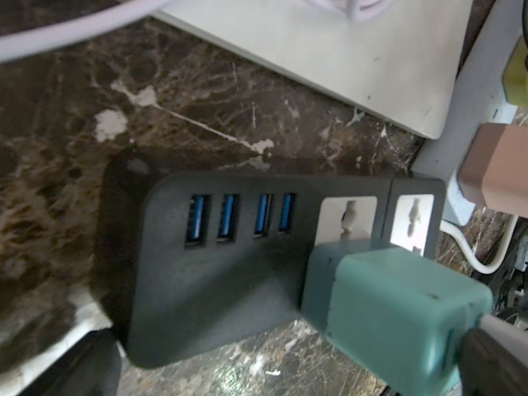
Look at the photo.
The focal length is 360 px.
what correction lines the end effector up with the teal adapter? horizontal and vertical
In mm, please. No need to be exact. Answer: Right: 30 mm; up: 7 mm
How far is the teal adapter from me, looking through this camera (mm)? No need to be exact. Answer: About 97 mm
